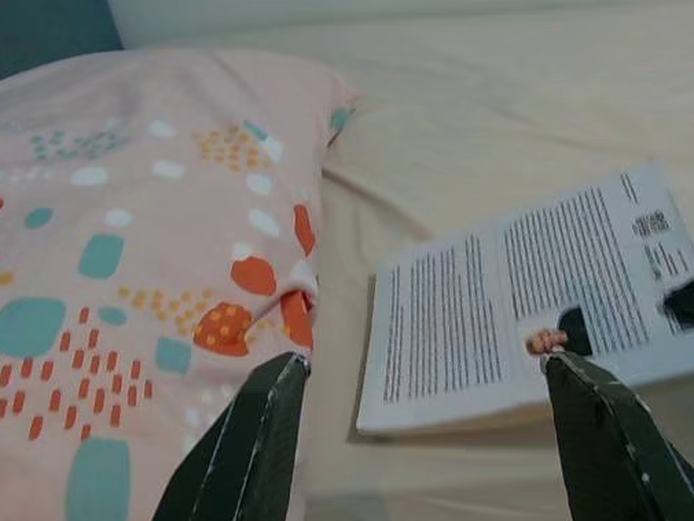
the book at pixel [529, 301] distance from the spot at [345, 169]	27.5 centimeters
estimated depth of the spot at [649, 171]	35.8 centimeters
depth at the book at pixel [529, 301]	35.1 centimeters
the spot at [584, 485] depth (from camera)	8.6 centimeters
estimated depth of the spot at [215, 3]	95.9 centimeters
the spot at [113, 112] depth	41.8 centimeters
closest between the spot at [264, 316] and the spot at [345, 169]	the spot at [264, 316]
